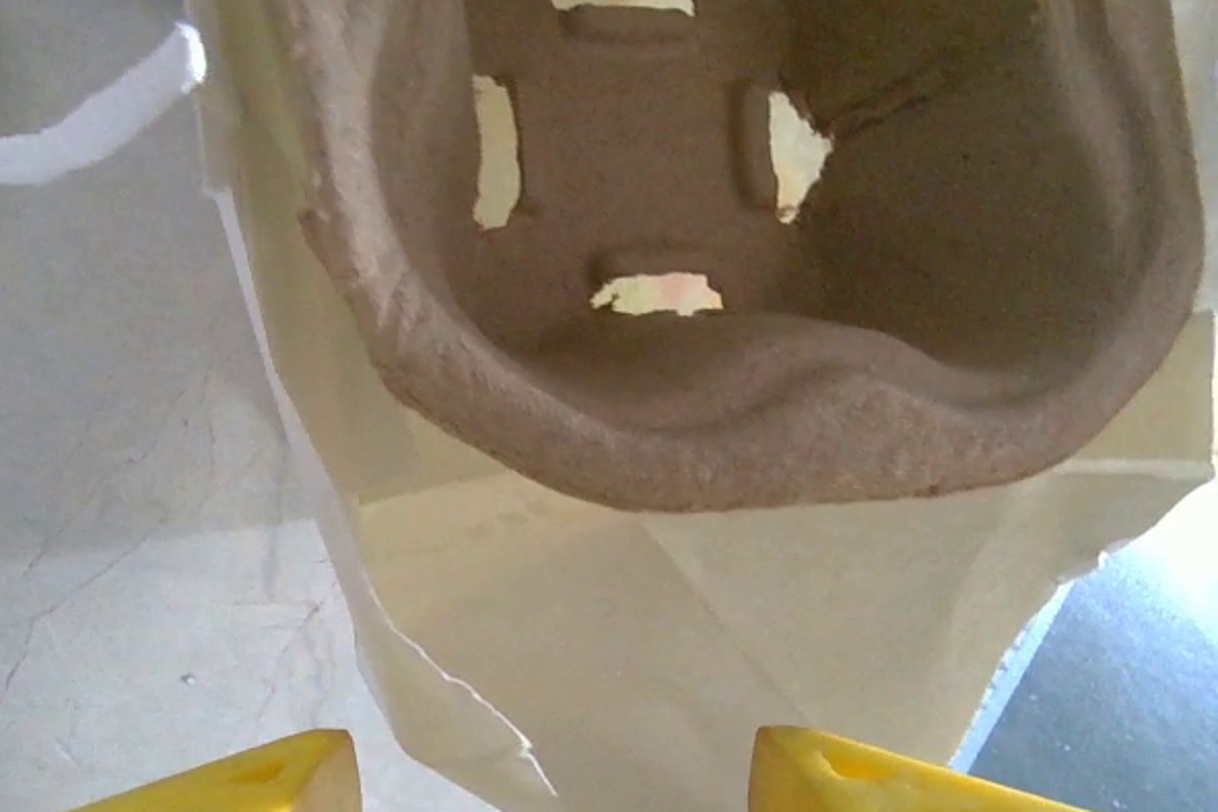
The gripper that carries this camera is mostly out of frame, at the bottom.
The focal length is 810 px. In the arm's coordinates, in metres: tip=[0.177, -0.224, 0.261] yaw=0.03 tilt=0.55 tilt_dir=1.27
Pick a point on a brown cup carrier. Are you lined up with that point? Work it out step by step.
Brown cup carrier: pixel (982, 279)
Spot straight below the gripper: (435, 590)
Offset right in the image ≈ 0.051 m
Offset up in the image ≈ 0.057 m
Image right, in the arm's axes = (cos(yaw), sin(yaw)) = (cos(0.03), sin(0.03)) = (1.000, 0.030)
Image up, in the arm's axes = (-sin(yaw), cos(yaw)) = (-0.030, 1.000)
Move = offset right · image right + offset up · image up = 0.051 · (1.000, 0.030) + 0.057 · (-0.030, 1.000) = (0.049, 0.059) m
New position = tip + move = (0.177, -0.224) + (0.049, 0.059) = (0.226, -0.165) m
Length of the move = √(0.049² + 0.059²) = 0.077 m
Lined up (within 0.02 m)? 0.077 ≥ 0.02, so no
